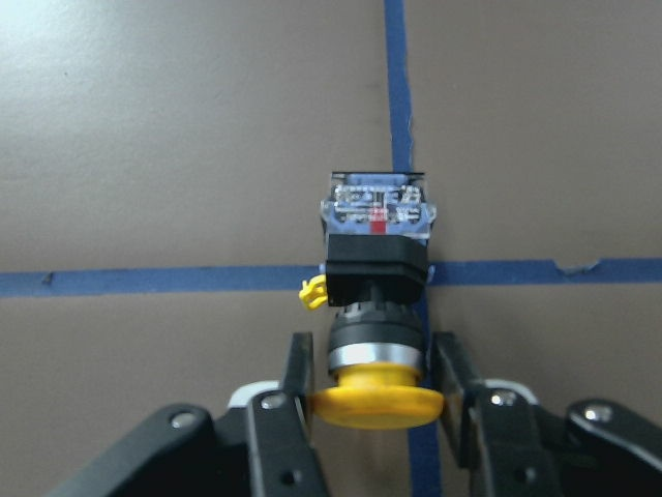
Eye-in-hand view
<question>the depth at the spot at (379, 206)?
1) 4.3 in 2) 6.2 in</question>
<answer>2</answer>
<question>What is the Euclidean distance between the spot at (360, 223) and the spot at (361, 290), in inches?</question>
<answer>0.8 in</answer>
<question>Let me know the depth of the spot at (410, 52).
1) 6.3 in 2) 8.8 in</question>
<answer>2</answer>
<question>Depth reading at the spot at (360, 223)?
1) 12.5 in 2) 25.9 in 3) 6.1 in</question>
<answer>3</answer>
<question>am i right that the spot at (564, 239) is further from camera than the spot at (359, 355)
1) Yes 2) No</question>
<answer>1</answer>
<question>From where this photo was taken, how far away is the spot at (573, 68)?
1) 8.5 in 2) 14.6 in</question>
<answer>1</answer>
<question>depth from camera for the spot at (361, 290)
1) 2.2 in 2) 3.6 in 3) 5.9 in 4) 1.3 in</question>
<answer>3</answer>
